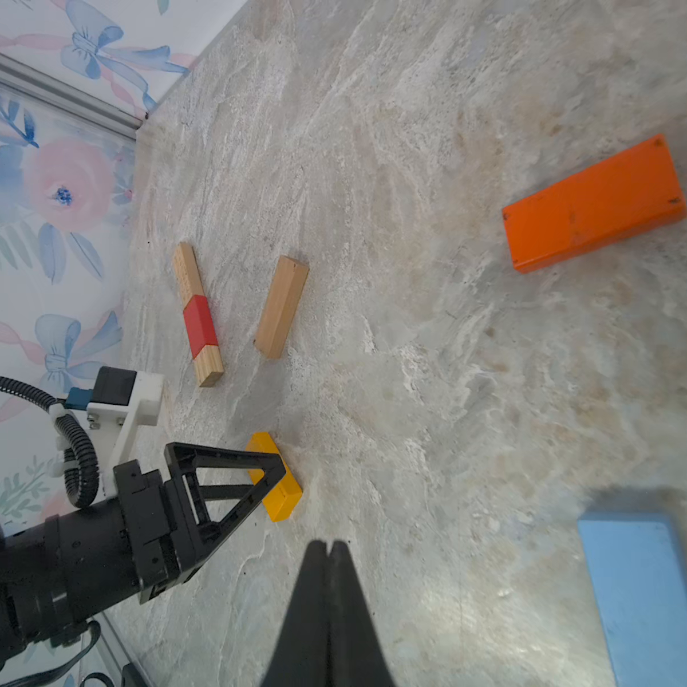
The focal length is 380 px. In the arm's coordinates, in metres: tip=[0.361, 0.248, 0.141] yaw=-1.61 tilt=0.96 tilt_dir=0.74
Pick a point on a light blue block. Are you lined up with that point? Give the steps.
Light blue block: at (646, 594)
Where the gripper would land if it went straight down: (525, 491)
Gap right in the picture ≈ 0.045 m
Gap up in the picture ≈ -0.026 m
Picture right, in the arm's axes = (cos(yaw), sin(yaw)) = (cos(-1.61), sin(-1.61)) = (-0.039, -0.999)
Picture up, in the arm's axes = (-sin(yaw), cos(yaw)) = (0.999, -0.039)
Move = gap right * picture right + gap up * picture up = 0.045 * (-0.039, -0.999) + (-0.026) * (0.999, -0.039) = (-0.028, -0.044) m
Goal = tip + move = (0.361, 0.248) + (-0.028, -0.044) = (0.333, 0.204) m
Length of the move = sqrt((-0.028)^2 + (-0.044)^2) = 0.052 m
Lined up (within 0.02 m)? 0.052 >= 0.02, so no
